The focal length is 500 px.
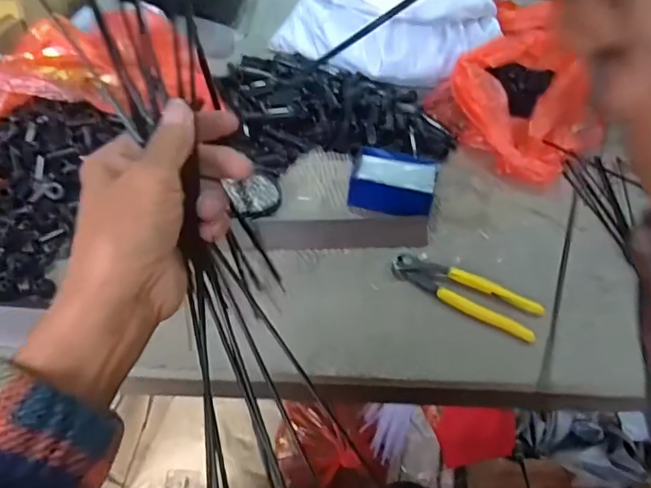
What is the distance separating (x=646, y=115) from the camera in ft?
0.749

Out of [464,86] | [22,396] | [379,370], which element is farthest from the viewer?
[464,86]

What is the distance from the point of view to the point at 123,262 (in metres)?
0.226

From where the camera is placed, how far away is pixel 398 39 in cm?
86.2

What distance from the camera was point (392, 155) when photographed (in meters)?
0.691

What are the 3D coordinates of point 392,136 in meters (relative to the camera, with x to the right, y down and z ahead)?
(0.103, -0.165, 0.748)

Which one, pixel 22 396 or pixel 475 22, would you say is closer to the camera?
pixel 22 396

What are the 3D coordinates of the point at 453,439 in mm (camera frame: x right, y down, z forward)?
(233, 351, 909)

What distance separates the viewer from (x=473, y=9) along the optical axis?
3.043 feet

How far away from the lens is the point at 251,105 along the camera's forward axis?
0.795 meters

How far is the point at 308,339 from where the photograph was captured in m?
0.490

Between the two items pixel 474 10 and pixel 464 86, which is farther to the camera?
pixel 474 10

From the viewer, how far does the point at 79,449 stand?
21.2 cm

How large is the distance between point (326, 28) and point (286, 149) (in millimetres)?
333

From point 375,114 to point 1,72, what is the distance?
1.620ft

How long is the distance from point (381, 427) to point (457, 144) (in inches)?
23.57

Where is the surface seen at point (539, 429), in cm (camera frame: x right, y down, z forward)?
(44.1, 37.8, 101.7)

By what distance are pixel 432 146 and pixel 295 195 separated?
0.239 metres

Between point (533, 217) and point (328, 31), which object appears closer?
point (533, 217)

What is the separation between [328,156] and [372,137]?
0.072 m

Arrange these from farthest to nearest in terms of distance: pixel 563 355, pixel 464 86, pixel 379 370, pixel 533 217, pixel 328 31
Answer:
1. pixel 328 31
2. pixel 464 86
3. pixel 533 217
4. pixel 563 355
5. pixel 379 370

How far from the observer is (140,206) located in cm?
23.0

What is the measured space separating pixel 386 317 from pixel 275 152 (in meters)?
0.330
